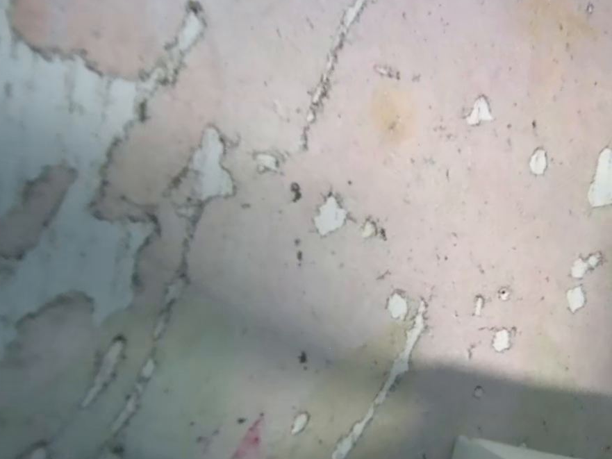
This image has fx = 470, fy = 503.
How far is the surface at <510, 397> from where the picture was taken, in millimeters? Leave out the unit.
115
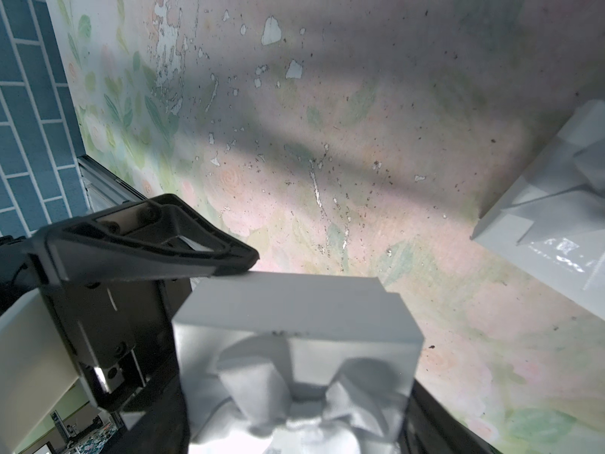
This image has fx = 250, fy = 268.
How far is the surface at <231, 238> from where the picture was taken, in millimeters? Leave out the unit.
116
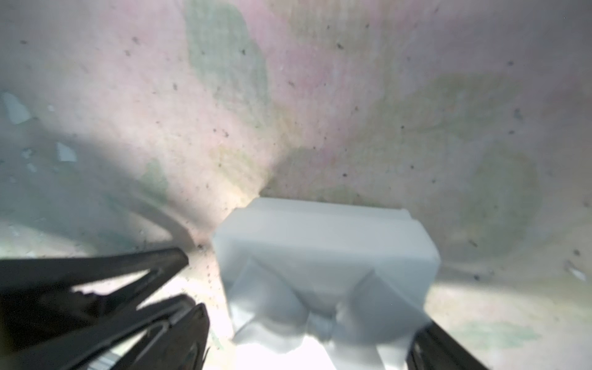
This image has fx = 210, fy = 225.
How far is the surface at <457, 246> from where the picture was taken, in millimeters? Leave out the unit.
92
